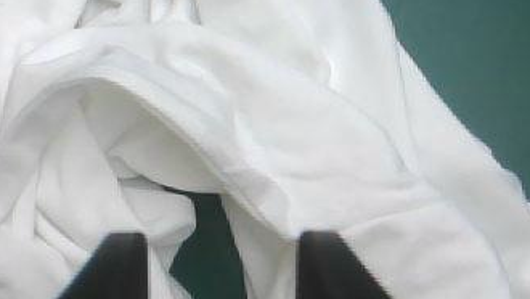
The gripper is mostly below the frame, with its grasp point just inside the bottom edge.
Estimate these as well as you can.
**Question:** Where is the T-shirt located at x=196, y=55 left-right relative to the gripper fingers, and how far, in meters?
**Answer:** 0.008 m to the left

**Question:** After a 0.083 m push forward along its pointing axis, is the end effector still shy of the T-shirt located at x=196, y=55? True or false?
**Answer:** True

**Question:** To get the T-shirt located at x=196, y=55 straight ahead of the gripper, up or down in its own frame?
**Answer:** Down

